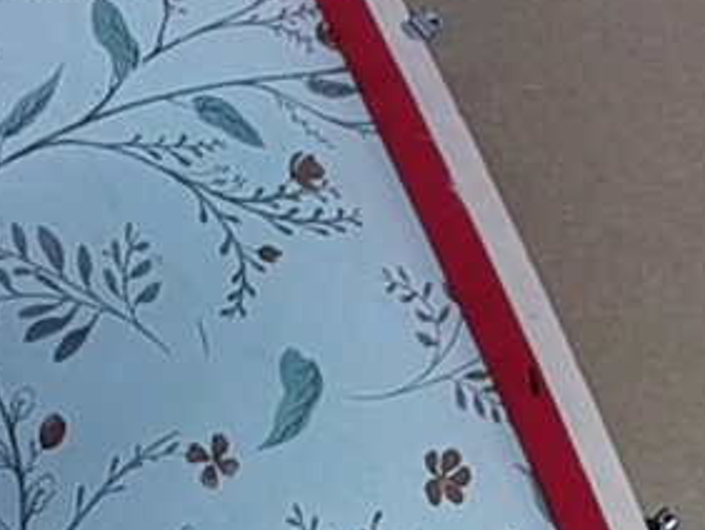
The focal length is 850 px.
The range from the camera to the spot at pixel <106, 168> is 20.6 centimetres.
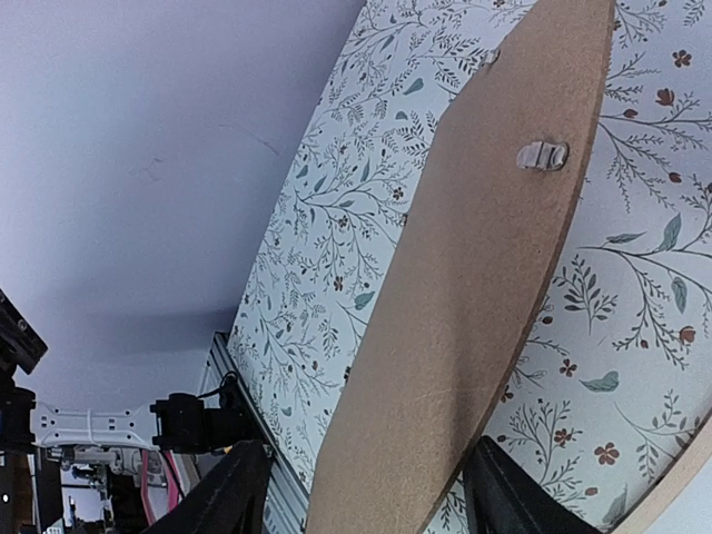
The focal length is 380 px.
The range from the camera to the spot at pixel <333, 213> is 47.9 centimetres.
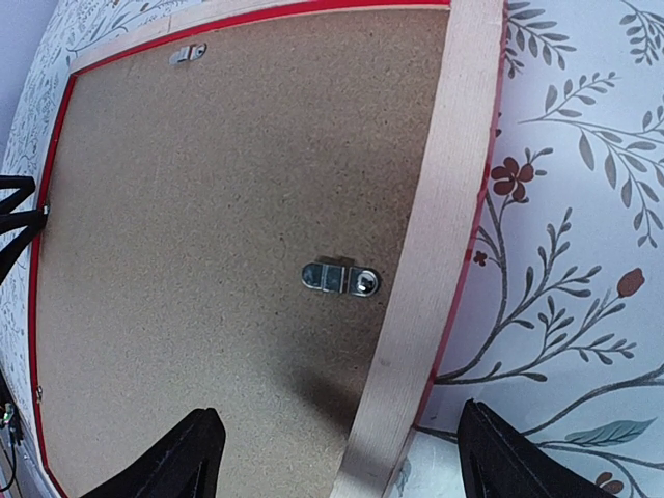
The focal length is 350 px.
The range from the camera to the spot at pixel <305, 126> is 11.6 centimetres.
